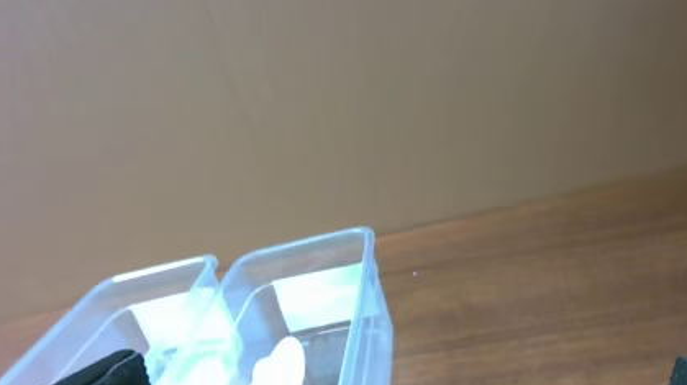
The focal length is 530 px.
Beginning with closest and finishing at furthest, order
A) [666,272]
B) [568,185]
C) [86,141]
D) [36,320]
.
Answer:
[666,272] → [568,185] → [86,141] → [36,320]

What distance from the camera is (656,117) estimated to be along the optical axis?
56.1cm

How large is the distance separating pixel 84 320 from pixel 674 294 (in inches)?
20.09

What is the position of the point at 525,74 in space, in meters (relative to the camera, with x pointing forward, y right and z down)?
(0.564, 0.201, -0.130)

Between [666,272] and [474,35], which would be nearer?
[666,272]

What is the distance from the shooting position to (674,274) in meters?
0.420

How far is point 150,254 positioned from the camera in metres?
0.740

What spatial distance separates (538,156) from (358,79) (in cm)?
22.8

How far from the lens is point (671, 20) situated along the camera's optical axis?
0.516 meters

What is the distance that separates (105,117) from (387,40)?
34.6 centimetres

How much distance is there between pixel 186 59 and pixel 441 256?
0.358m

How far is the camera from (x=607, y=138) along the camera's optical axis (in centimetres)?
57.9

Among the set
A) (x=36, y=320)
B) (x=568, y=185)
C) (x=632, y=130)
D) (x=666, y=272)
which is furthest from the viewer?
(x=36, y=320)

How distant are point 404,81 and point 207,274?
288 mm

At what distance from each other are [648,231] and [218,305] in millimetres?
410

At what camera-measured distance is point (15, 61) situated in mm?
645

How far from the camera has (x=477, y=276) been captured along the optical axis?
517mm

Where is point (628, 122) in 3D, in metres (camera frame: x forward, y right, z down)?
(0.567, 0.324, -0.080)

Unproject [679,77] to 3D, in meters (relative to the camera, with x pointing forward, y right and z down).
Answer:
(0.538, 0.368, -0.126)

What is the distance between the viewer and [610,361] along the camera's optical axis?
14.31 inches

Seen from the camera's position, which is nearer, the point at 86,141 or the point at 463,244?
the point at 463,244

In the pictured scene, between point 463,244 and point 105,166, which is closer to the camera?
point 463,244

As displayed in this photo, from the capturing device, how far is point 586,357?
37.5 cm
